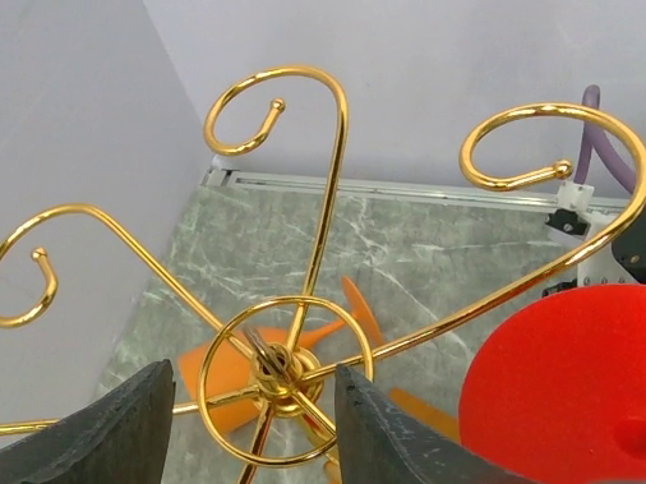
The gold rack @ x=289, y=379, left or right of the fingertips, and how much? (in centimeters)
It comes to 1.1 cm right.
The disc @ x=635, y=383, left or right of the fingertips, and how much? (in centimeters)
It comes to 8.8 cm right.
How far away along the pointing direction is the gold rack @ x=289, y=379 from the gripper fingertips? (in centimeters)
Something like 1.3 cm.
